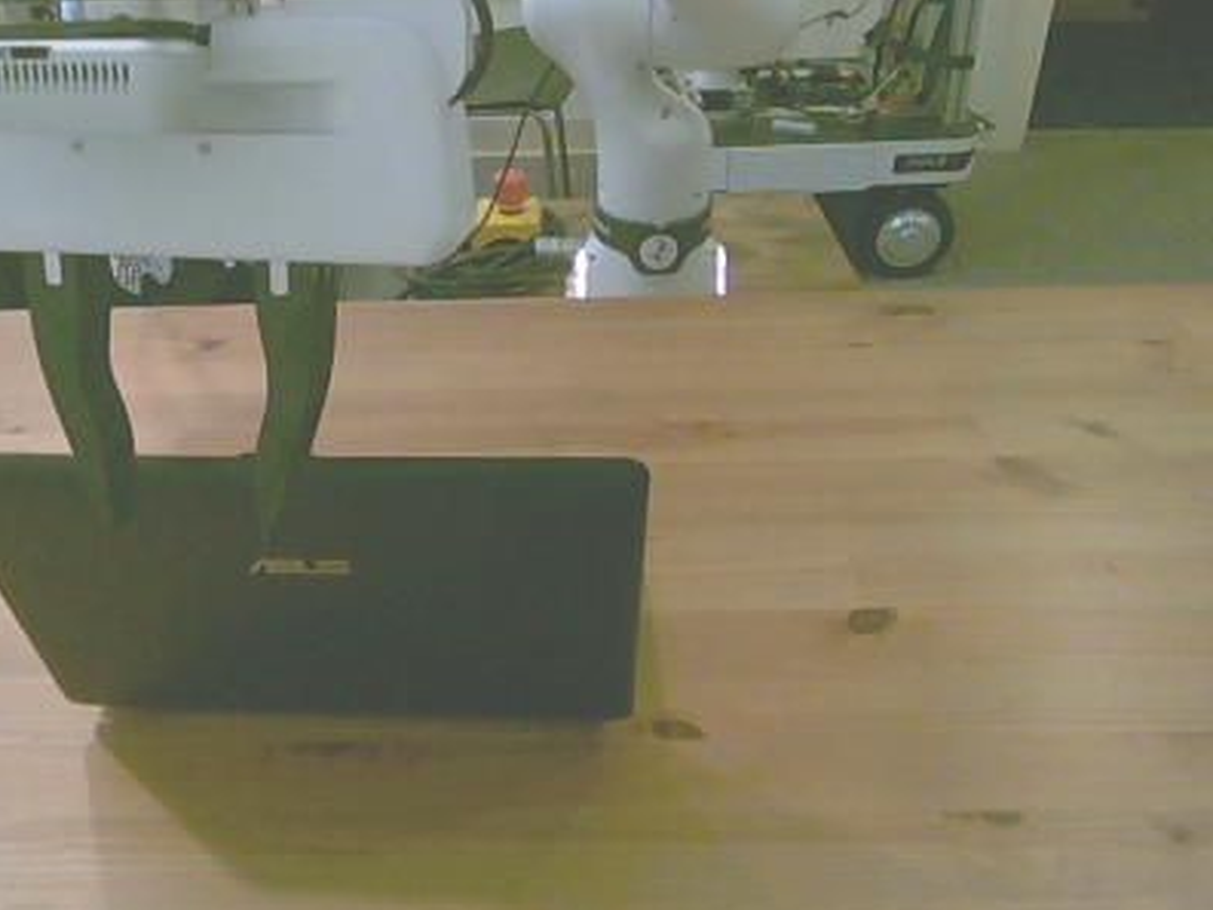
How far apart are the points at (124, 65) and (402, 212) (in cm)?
9.8
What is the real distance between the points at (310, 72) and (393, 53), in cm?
2.7
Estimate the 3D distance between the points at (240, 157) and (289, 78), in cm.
2.8
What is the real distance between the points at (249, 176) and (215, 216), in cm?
1.7
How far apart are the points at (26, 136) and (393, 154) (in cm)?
12.3
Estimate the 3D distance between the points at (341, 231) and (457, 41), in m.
0.07
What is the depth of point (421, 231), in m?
0.35
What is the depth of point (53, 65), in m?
0.37
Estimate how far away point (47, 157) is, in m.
0.38
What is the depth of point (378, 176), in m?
0.35
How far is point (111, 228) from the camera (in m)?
0.38
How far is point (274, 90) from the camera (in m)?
0.35
